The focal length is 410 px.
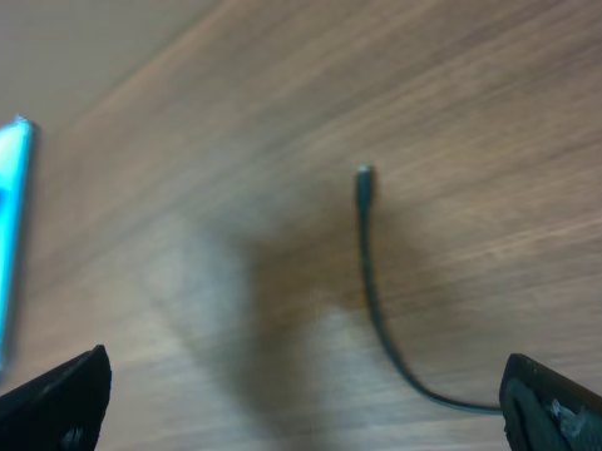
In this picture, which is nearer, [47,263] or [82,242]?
[82,242]

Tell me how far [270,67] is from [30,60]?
0.331 meters

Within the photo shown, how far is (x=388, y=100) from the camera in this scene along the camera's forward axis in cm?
31.2

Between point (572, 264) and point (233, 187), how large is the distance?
0.273 metres

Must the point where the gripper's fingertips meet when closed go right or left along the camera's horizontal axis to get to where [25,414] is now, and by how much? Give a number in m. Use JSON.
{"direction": "left", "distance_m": 0.047}

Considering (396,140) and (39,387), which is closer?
(39,387)

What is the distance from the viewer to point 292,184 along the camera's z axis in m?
0.343

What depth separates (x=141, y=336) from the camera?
40.1 cm

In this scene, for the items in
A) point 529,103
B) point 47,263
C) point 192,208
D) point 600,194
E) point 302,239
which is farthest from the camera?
point 47,263

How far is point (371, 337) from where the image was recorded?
271 millimetres

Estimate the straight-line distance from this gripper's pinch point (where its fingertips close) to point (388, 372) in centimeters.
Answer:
18.4

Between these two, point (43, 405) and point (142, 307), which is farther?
point (142, 307)

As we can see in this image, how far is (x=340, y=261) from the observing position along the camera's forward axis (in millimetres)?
299

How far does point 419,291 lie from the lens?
0.262m

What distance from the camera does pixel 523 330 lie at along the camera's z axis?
0.224 meters

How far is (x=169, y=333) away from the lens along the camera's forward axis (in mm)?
379

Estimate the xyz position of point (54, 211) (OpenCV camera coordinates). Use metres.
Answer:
(-0.346, -0.020, 0.572)

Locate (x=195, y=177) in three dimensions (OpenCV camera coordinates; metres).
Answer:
(-0.108, -0.050, 0.419)

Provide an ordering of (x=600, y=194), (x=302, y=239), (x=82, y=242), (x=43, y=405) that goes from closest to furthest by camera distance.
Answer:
(x=43, y=405)
(x=600, y=194)
(x=302, y=239)
(x=82, y=242)

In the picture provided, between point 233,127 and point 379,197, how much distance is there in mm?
182

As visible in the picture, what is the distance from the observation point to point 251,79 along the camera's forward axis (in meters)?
0.409

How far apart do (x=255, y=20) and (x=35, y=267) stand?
1.446 ft

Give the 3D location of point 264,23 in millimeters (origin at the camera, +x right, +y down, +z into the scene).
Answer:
(-38, -210, 420)

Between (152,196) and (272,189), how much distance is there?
6.69 inches

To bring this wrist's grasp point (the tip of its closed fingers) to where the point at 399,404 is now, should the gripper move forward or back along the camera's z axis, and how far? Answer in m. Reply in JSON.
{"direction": "forward", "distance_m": 0.156}

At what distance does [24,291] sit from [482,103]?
60.7cm

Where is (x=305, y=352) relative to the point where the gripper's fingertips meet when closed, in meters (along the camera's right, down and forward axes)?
(0.002, 0.058, 0.201)
